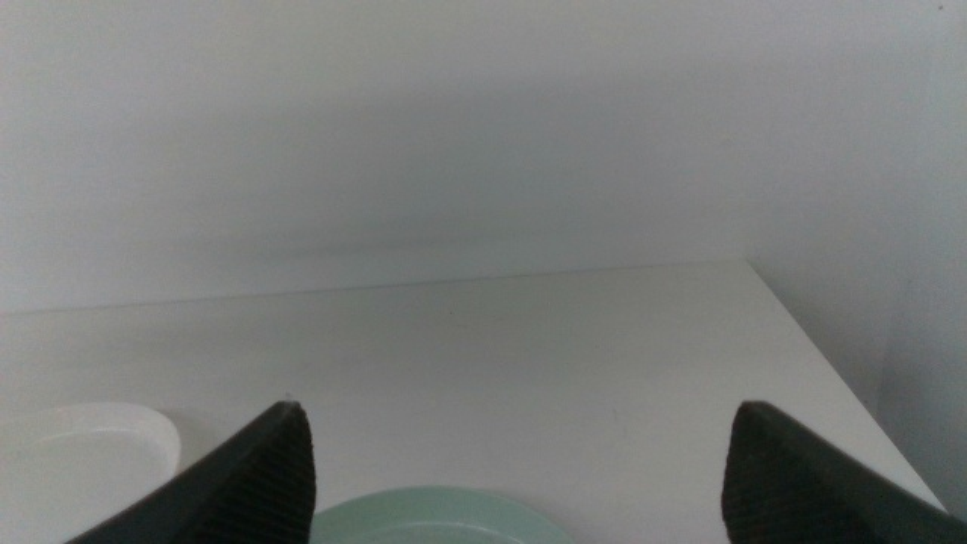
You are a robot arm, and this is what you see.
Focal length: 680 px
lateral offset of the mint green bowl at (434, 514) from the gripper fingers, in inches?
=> It comes to 1.2 in left.
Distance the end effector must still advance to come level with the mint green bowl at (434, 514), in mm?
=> 192 mm forward.
